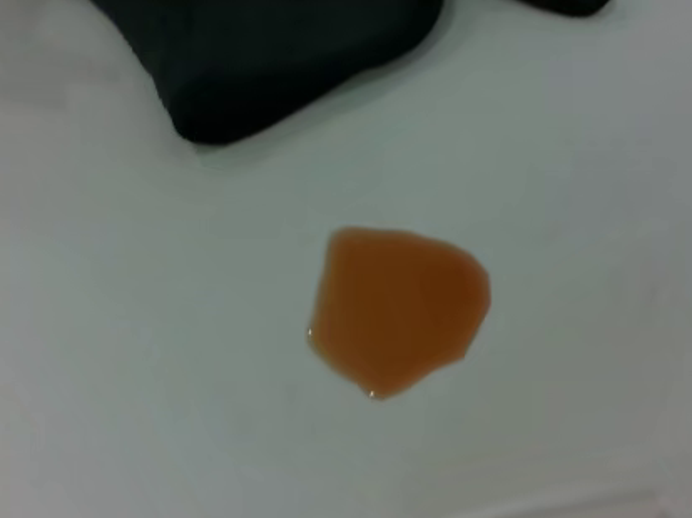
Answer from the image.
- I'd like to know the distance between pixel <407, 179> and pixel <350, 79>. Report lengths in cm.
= 3.8
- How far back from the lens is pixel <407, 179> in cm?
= 28.4
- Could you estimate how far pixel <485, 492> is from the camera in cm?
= 24.2
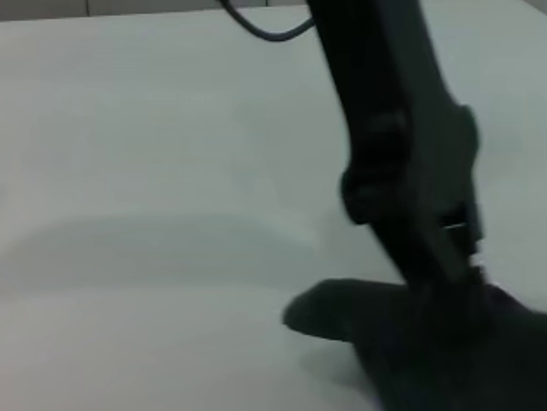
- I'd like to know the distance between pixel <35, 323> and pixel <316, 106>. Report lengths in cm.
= 26.4
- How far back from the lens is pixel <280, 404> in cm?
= 40.4
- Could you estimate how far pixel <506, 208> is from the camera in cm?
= 54.5
